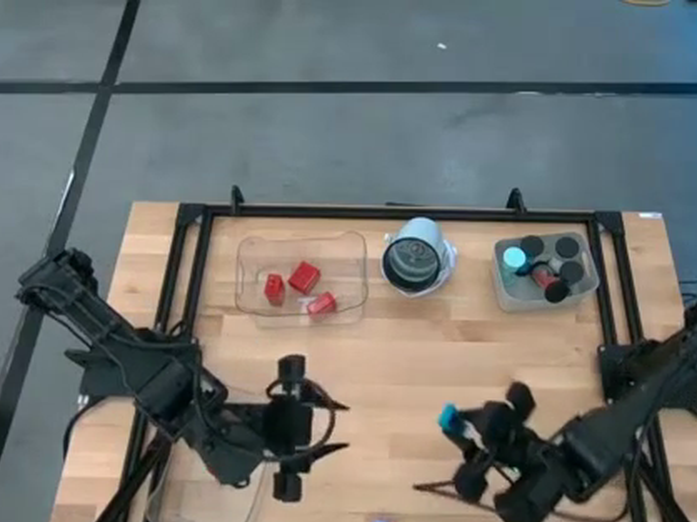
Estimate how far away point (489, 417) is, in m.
0.710
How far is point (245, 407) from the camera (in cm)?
64.9
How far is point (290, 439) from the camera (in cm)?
60.5
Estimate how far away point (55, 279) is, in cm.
63.2
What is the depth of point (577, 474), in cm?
68.2
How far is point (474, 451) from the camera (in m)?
0.763
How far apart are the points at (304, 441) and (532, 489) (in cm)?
28.1
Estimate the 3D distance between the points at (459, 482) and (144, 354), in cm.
43.3
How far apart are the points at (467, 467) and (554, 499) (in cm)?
12.5
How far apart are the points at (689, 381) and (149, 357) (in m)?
0.628
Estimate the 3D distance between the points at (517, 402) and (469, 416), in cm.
8.0
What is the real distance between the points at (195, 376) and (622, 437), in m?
0.509
